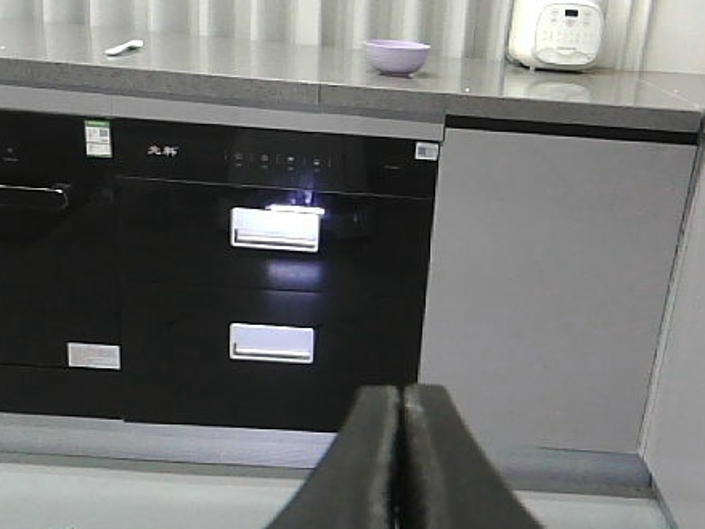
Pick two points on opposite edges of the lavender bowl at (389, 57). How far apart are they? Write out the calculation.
Physical size ≈ 11.4 cm
Opposite edges: (366, 56), (425, 59)
Apparent size = √((425 - 366)² + (59 - 56)²) = 59 px
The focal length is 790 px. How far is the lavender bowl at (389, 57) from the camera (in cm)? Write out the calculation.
Distance from the camera = focal length × physical size / apparent size = 790 × 11.4 / 59 = 152.6 cm
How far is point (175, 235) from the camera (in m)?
1.503
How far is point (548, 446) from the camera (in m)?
1.680
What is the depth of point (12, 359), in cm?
158.8
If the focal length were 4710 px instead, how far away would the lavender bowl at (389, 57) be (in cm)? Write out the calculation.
Distance from the camera = focal length × physical size / apparent size = 4710 × 11.4 / 59 = 910.1 cm
